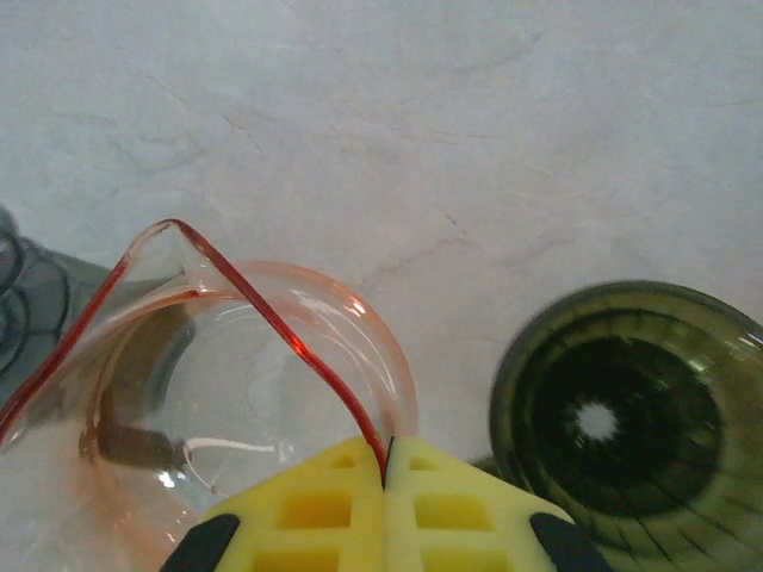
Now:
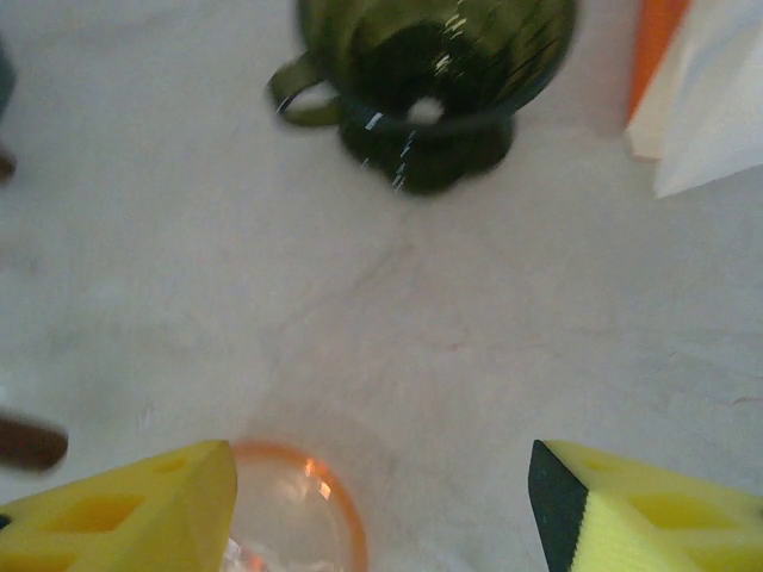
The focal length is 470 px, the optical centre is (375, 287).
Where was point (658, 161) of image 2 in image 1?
out of view
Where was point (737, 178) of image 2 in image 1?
out of view
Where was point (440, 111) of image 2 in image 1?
[612, 421]
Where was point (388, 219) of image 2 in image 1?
hidden
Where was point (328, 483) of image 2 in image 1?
out of view
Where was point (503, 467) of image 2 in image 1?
out of view
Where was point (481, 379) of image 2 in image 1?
out of view
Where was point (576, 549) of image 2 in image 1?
on the gripper
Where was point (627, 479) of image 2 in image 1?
on the gripper
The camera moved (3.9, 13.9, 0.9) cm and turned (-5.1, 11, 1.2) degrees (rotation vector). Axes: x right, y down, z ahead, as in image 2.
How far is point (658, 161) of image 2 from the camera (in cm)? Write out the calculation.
Match in image 1: out of view, so can't triangulate
Estimated depth ≈ 24.1 cm
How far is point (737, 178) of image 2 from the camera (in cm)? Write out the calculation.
Match in image 1: out of view, so can't triangulate
Estimated depth ≈ 23.8 cm
